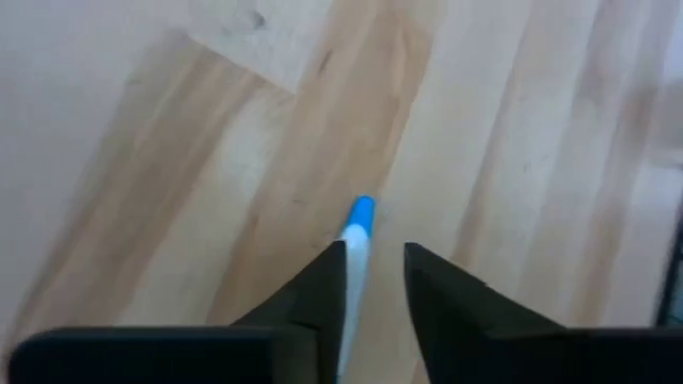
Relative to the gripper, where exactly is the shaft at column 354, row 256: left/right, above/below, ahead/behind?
left 0.007m; down 0.007m; forward 0.012m

